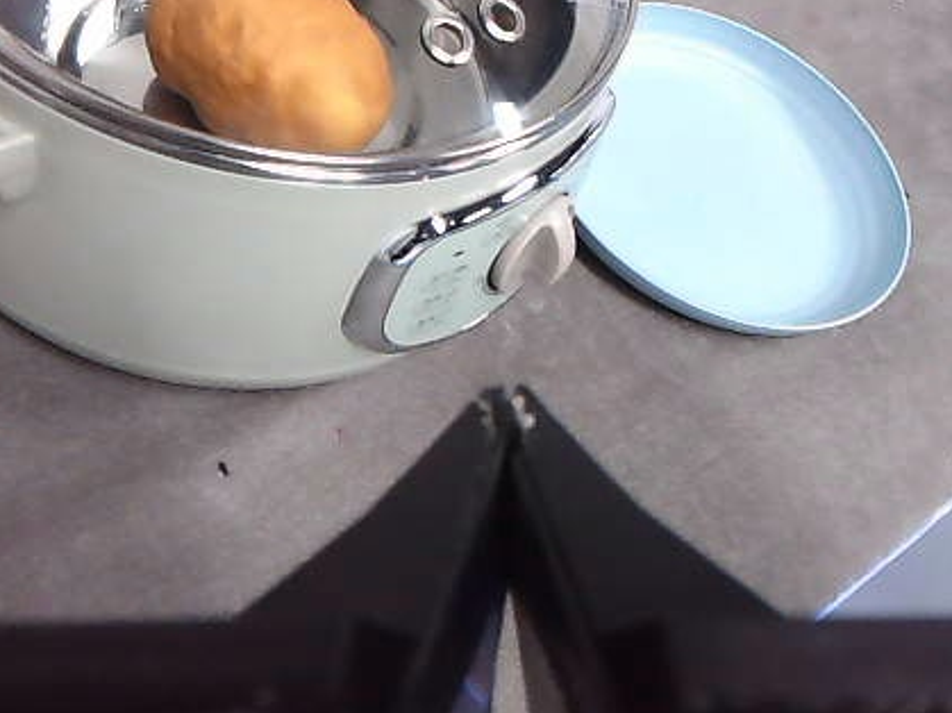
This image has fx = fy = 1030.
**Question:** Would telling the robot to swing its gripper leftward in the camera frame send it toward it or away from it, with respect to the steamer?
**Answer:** toward it

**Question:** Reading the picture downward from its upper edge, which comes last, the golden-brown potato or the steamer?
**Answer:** the steamer

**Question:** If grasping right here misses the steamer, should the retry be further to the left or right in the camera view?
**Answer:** left

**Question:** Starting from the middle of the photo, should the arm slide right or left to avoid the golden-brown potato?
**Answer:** right

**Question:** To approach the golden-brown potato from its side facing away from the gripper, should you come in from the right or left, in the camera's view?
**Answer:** left

